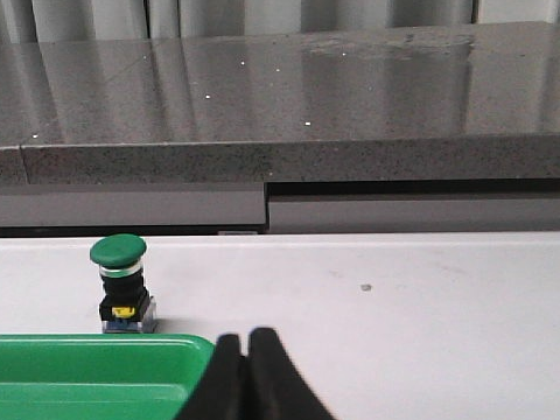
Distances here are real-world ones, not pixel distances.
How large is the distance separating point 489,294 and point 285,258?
0.556 feet

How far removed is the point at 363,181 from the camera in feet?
1.716

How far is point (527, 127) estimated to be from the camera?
523mm

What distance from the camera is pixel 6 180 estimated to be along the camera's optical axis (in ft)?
1.741

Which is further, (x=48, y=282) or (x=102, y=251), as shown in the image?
(x=48, y=282)

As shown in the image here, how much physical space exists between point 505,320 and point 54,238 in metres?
0.415

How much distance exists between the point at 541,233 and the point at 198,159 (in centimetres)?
32.1

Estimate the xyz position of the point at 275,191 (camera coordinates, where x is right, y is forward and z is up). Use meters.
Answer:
(-0.004, 0.551, 0.017)

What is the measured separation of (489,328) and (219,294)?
0.205 m

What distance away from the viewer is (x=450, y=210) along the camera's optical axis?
552mm

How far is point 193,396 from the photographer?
8.7 cm

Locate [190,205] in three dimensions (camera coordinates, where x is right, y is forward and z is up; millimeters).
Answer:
(-87, 556, 4)

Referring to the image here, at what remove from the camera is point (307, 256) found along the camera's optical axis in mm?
520

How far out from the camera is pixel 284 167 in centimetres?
52.1

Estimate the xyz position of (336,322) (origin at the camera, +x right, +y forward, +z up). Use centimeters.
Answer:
(4.2, 43.3, -8.4)

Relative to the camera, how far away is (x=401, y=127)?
1.766ft

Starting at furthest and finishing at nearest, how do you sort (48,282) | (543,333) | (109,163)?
(109,163) → (48,282) → (543,333)

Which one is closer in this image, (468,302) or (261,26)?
(468,302)

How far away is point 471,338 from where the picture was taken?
1.360ft

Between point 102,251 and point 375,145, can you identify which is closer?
point 102,251

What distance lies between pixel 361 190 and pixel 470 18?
0.639 metres

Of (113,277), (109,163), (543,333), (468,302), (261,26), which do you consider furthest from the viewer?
(261,26)

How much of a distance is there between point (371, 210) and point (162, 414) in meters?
0.288
